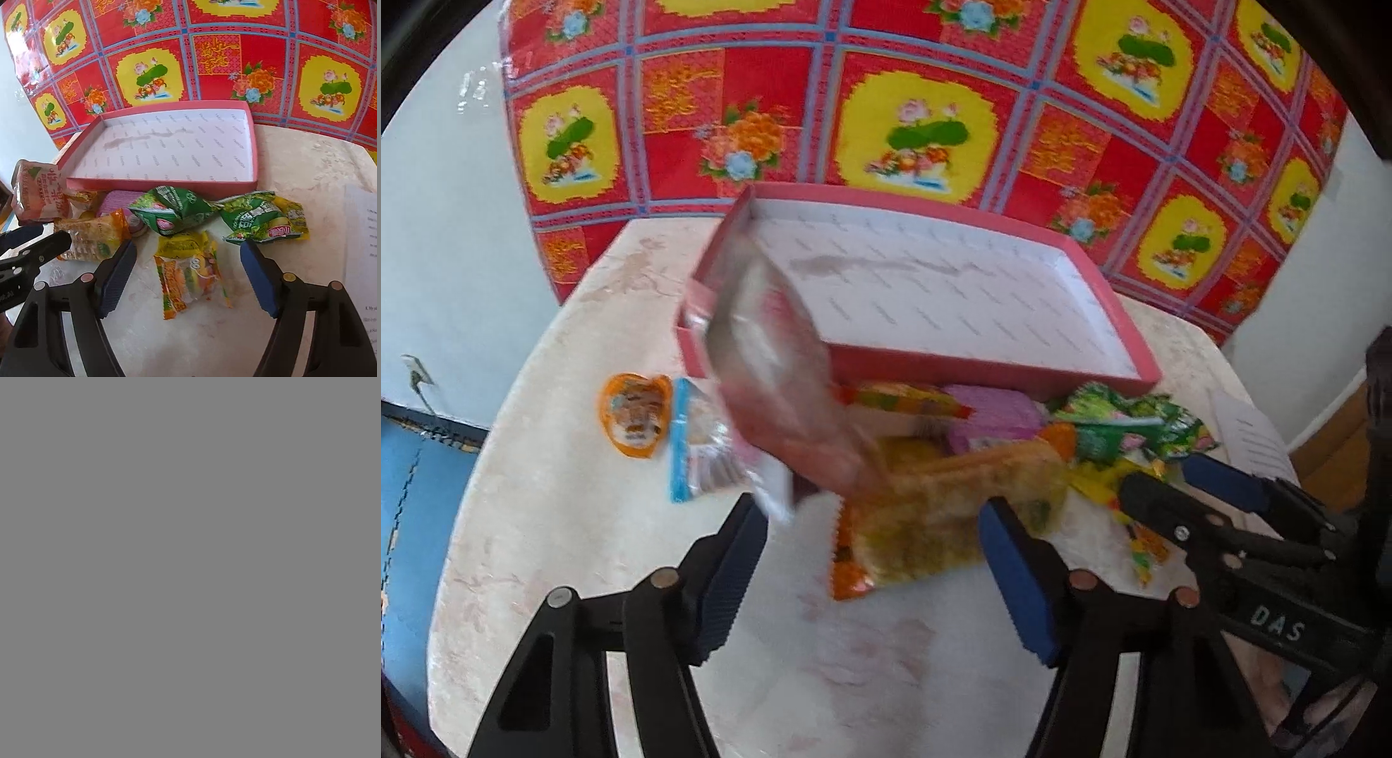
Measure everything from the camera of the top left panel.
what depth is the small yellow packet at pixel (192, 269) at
11.6 cm
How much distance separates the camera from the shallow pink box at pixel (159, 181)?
16.6 cm
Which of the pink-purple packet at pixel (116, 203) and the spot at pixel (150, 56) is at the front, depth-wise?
the pink-purple packet at pixel (116, 203)
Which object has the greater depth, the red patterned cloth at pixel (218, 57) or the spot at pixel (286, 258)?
the red patterned cloth at pixel (218, 57)
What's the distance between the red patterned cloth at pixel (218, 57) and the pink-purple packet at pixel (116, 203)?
23.5 cm
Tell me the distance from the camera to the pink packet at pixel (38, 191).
14.5 cm
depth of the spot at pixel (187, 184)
15.8 cm
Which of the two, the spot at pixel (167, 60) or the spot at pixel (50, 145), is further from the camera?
the spot at pixel (50, 145)
